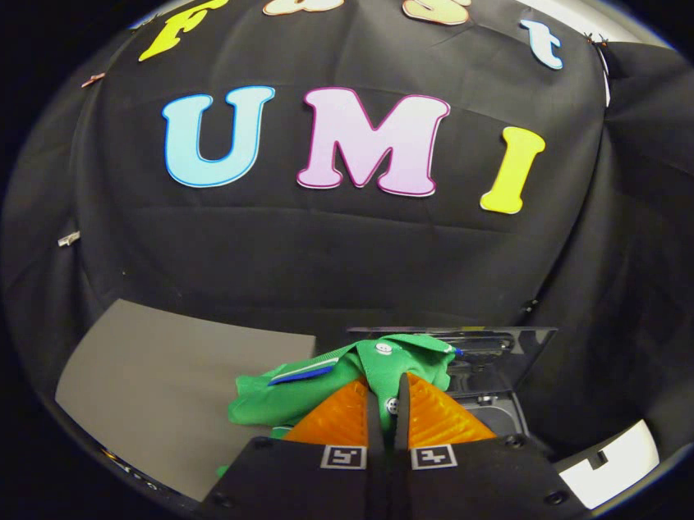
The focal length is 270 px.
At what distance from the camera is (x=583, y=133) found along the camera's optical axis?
52.2 centimetres

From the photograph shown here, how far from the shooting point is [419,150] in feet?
2.01

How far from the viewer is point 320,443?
7.3 centimetres

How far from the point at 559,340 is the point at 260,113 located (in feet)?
4.23

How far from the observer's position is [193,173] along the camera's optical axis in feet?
2.05

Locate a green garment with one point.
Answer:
(353, 369)

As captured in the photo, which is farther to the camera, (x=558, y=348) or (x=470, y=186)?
(x=558, y=348)

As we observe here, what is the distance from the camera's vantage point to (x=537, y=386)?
0.79m

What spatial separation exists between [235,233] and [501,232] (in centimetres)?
79.1

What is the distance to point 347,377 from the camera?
0.14 m

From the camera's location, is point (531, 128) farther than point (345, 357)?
Yes

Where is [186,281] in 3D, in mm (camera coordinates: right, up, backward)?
(-554, -80, -803)

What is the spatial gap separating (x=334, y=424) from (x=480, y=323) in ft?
3.25

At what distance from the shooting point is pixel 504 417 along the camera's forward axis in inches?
15.22

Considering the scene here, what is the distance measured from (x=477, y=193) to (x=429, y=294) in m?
0.39

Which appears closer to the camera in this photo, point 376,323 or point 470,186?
point 470,186

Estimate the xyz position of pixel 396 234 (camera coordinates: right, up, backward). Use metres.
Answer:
(0.135, 0.083, -0.733)

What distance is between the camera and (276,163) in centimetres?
63.1
